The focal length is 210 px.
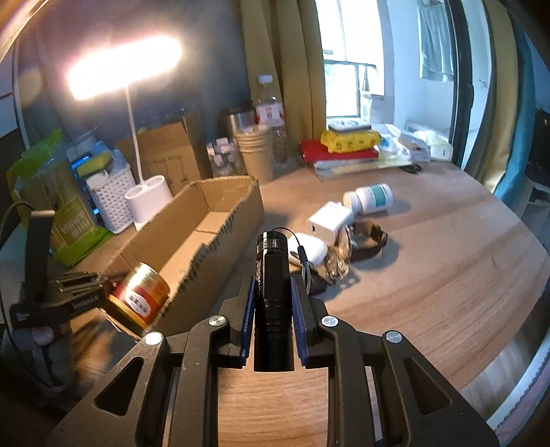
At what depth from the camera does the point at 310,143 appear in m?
0.504

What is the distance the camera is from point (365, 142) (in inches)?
17.01

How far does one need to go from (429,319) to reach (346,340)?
0.624 ft

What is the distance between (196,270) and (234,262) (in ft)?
0.283

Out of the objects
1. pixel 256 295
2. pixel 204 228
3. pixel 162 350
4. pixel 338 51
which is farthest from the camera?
pixel 338 51

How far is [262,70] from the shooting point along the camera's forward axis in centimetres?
39.0

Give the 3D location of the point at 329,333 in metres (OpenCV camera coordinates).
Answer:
(0.022, 0.041, 0.071)

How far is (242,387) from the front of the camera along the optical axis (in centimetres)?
15.4

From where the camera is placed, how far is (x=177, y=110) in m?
0.401

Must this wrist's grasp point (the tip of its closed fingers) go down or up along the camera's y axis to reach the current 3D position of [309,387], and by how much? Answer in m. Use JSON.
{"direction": "down", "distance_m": 0.110}

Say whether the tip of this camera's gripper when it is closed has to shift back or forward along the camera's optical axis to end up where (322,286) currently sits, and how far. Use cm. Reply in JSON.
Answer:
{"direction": "forward", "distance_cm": 9.1}

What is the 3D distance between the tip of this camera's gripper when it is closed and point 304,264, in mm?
106

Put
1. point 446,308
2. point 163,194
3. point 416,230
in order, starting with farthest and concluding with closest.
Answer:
1. point 163,194
2. point 416,230
3. point 446,308

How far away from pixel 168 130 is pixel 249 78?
0.740 ft

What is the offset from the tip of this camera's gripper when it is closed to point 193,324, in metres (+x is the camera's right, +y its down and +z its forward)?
(-0.082, 0.064, 0.059)

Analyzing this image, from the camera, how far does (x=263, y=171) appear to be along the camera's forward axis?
431mm

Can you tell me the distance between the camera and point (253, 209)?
30.6 cm

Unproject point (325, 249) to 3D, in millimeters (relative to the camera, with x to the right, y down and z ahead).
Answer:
(66, 30, 260)

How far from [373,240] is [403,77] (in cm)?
242.7

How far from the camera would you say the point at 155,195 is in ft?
1.202

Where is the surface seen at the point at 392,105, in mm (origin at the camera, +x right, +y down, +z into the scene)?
(1314, -1309, 1784)

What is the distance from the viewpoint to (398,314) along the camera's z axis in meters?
0.187

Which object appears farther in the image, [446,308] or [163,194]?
[163,194]

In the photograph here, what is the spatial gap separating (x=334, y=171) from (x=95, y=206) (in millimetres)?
588

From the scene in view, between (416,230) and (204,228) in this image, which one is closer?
(416,230)

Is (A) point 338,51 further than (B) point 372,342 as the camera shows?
Yes

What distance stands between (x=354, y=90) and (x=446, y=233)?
2261 mm
